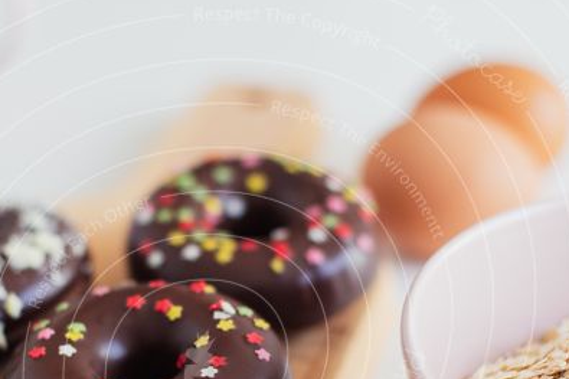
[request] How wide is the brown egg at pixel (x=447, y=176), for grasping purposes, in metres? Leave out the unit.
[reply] 0.042
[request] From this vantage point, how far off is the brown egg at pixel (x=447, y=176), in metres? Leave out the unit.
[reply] 0.627
